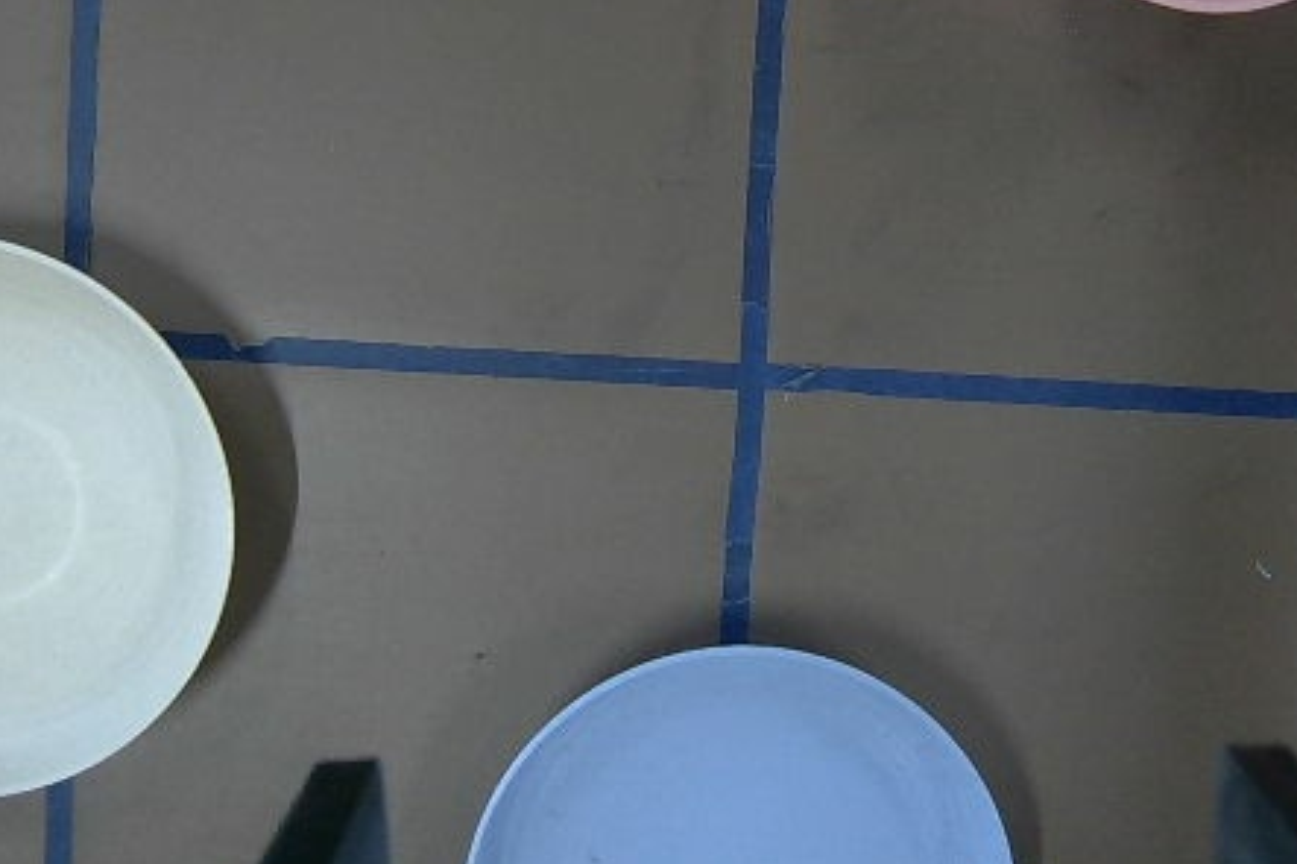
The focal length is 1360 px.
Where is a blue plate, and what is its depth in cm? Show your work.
Pixel: (748, 821)
Opposite edges: (481, 821), (999, 821)
Apparent size = 999 - 481 = 518 px
True size ~ 18.7 cm
Distance = focal length * true size / apparent size = 1360 * 18.7 / 518 = 49.1 cm
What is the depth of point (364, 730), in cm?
50.7
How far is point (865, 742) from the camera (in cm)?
50.2
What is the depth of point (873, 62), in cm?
49.4
